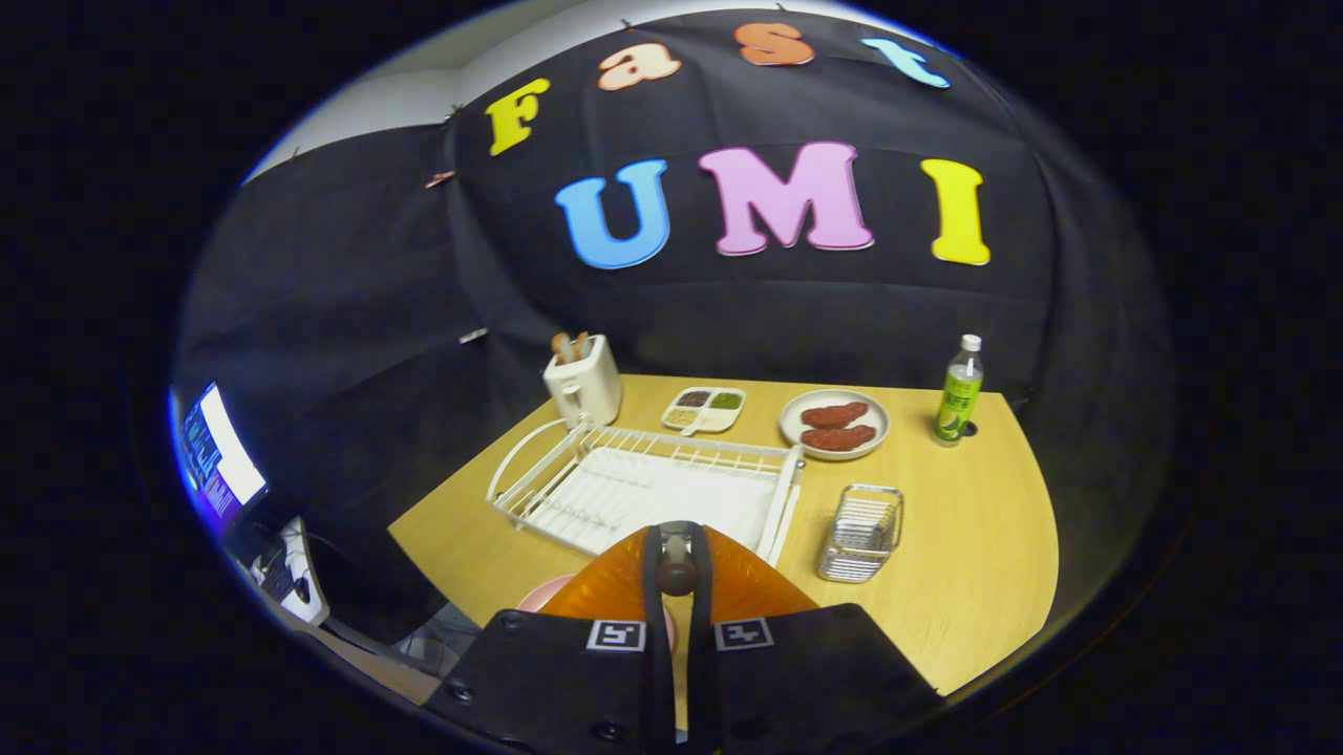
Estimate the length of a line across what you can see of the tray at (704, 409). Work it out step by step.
Actual span: about 16.2 cm
Opposite edges: (664, 411), (740, 411)
Span in the image = 740 - 664 = 76 px
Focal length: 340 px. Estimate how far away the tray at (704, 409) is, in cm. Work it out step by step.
Depth = focal length * actual span / span in the image = 340 * 16.2 / 76 = 72.5 cm
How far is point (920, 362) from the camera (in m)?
0.70
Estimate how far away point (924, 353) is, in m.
0.68
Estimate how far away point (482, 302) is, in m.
1.02
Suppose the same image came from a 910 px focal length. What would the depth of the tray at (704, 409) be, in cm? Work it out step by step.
Depth = focal length * actual span / span in the image = 910 * 16.2 / 76 = 194.0 cm
